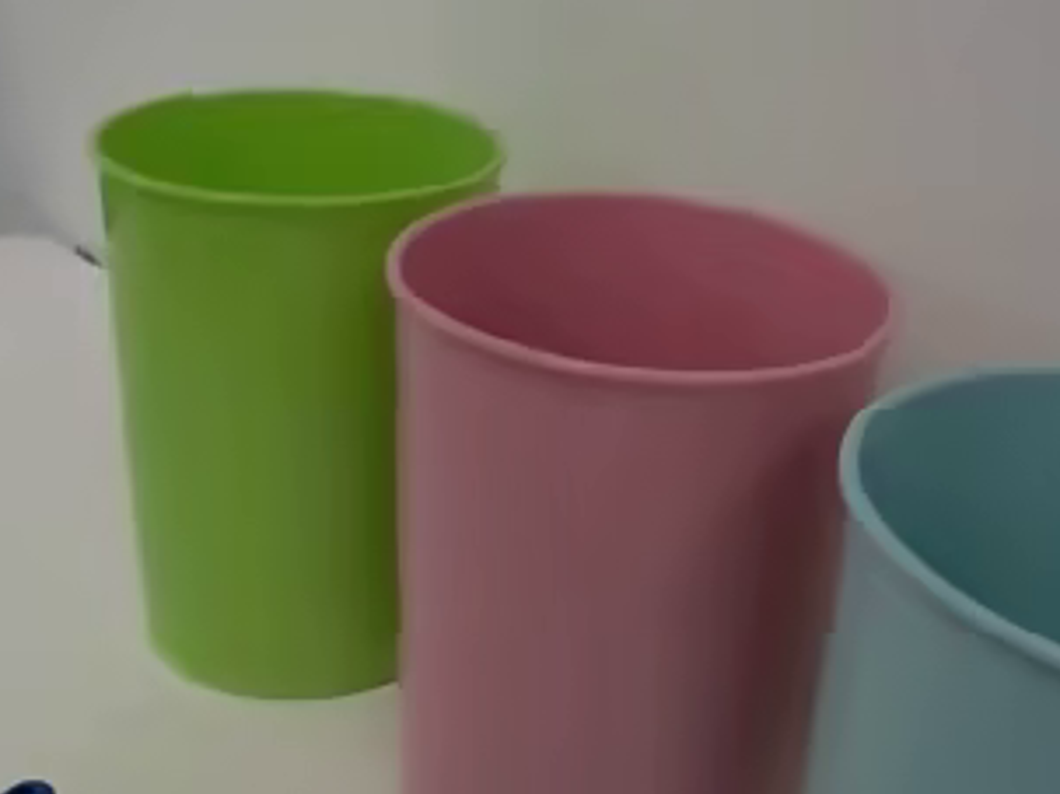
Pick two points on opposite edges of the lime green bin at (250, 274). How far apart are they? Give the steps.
True size ≈ 26.7 cm
Edge pixels: (297, 92), (297, 694)
Size in the image = 694 − 92 = 602 px
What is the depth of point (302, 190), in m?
0.631
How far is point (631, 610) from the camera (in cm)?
41.1
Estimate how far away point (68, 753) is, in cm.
54.4
